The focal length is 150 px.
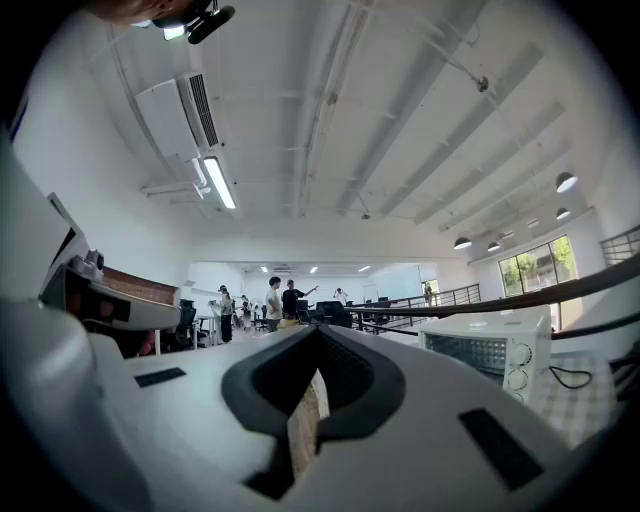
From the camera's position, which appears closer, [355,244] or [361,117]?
[361,117]

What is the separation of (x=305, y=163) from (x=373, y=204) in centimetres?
240.7

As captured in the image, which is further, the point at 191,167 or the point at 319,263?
the point at 319,263

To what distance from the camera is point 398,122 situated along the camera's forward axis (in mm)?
1771

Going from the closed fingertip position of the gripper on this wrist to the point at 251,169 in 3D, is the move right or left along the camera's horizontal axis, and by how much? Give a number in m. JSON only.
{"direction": "left", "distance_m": 1.315}

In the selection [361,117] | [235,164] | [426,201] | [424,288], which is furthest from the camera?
[424,288]

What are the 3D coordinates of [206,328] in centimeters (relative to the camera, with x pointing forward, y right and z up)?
(335.7, -316.7, -207.8)

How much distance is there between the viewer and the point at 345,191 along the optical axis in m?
3.441

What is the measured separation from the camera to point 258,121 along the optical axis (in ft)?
5.616

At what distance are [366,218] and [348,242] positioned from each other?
1178 mm

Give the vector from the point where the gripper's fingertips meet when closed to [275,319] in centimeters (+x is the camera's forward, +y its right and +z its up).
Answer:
(265.6, -88.2, -124.0)

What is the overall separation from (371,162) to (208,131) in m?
2.690

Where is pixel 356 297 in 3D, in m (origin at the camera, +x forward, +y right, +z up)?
(5.391, 1.310, -1.625)

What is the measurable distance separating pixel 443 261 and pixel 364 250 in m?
3.284

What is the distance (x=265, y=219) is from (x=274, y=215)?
273 millimetres

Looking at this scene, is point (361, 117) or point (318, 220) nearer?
point (361, 117)

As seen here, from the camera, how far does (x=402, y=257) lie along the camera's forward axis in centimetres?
442.4

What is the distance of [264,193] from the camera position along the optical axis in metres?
3.191

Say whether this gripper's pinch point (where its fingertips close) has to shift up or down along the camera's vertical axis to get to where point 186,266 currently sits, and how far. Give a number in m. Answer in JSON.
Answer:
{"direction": "down", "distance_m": 0.269}

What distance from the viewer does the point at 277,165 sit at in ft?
8.319

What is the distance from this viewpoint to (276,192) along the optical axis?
322.1 cm

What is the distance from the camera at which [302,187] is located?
299.6cm

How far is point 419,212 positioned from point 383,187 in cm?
187.6

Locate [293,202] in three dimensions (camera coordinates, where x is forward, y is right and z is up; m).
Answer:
(3.494, -0.658, 1.224)

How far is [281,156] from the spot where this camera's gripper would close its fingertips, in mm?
2948

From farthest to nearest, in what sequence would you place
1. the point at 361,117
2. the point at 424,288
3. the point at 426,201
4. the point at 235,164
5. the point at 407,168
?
the point at 424,288 → the point at 426,201 → the point at 407,168 → the point at 235,164 → the point at 361,117

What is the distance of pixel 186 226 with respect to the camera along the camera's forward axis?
3.053 metres
